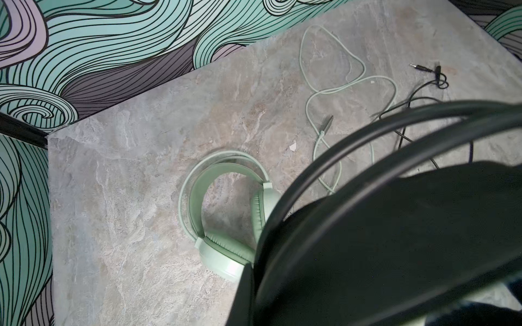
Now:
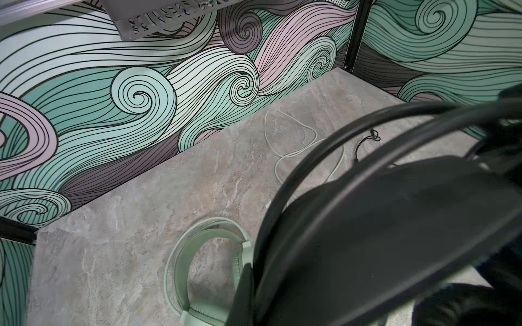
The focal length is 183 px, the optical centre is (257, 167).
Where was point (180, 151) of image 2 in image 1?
[195, 67]
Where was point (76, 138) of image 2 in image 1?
[69, 28]
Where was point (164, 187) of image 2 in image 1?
[176, 108]
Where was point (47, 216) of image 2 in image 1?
[55, 122]
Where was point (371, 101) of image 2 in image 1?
[448, 32]
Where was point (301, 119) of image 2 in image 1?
[348, 46]
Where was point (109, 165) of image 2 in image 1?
[114, 73]
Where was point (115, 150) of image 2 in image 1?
[119, 53]
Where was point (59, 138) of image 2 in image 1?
[47, 23]
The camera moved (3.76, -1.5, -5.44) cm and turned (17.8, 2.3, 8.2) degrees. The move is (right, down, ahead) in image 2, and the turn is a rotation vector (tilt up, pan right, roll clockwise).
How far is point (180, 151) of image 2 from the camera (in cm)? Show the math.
Match in image 1: (195, 67)
Lens distortion: small, but non-square pixels can throw off triangulation
Depth by eye ≈ 62.3 cm
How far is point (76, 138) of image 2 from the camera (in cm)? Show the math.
Match in image 1: (69, 28)
Lens distortion: small, but non-square pixels can throw off triangulation
Depth by eye ≈ 44.9 cm
